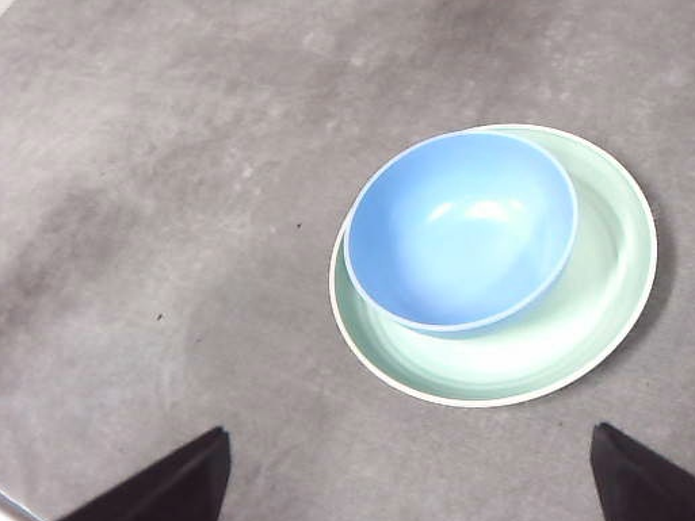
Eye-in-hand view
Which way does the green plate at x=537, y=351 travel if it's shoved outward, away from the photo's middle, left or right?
right
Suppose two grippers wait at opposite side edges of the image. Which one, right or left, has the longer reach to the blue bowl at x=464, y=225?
left
